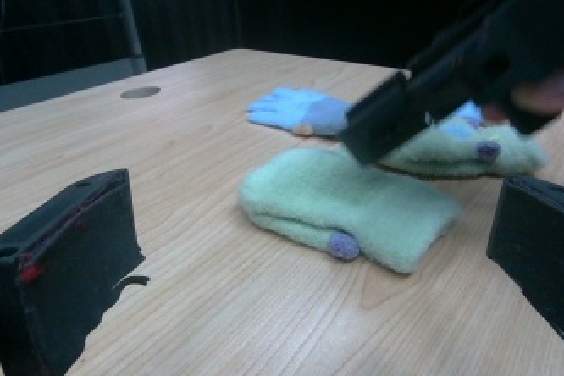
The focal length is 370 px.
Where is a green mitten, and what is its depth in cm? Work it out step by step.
Pixel: (351, 210)
Edge pixels: (251, 173), (432, 238)
Size in the image = sqrt((432 - 251)**2 + (238 - 173)**2) = 192 px
Real size ~ 10.4 cm
Depth = focal length * real size / size in the image = 370 * 10.4 / 192 = 20.0 cm
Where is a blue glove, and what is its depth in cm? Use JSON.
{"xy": [300, 110], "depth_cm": 34.8}
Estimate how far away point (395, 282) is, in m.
0.173
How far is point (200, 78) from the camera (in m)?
0.511
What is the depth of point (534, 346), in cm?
14.1
